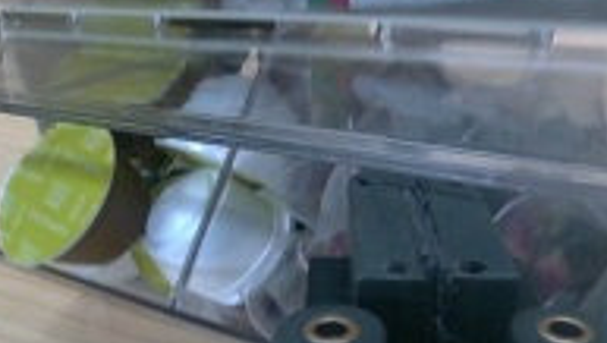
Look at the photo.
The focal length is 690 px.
In this picture, how far from the camera is the surface at (404,234)? -> About 90 mm
I want to know how far the surface at (454,322) is from the camera. -> About 78 mm
what depth is the surface at (26,328) at -> About 321 mm
Estimate how far the surface at (555,11) lies from the surface at (45,4) in the physical scene. -> About 191 mm
Give the depth of the surface at (555,11) relative to the camera. -> About 153 mm
Is the surface at (45,4) or is the surface at (70,237) the farther one from the camera? -> The surface at (45,4)
From the camera, how far is the surface at (171,187)? -> About 238 mm
If you stretched a string from the surface at (404,234) straight to the surface at (454,322), how long would it be? -> About 16 mm
